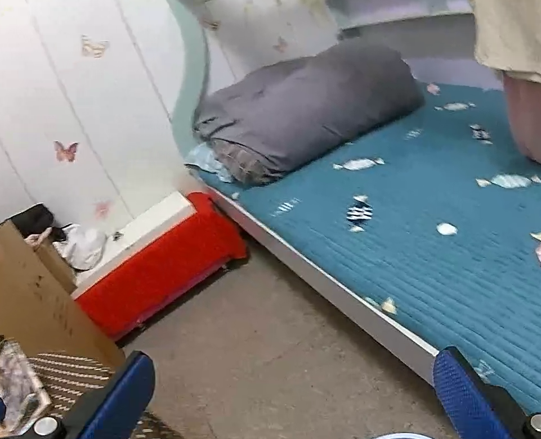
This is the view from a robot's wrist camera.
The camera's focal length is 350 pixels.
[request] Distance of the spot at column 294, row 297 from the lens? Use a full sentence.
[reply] The spot at column 294, row 297 sits 4.4 ft from the camera.
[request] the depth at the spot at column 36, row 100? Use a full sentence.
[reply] Along the camera's viewing axis, the spot at column 36, row 100 is 4.3 ft out.
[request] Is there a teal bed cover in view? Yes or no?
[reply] yes
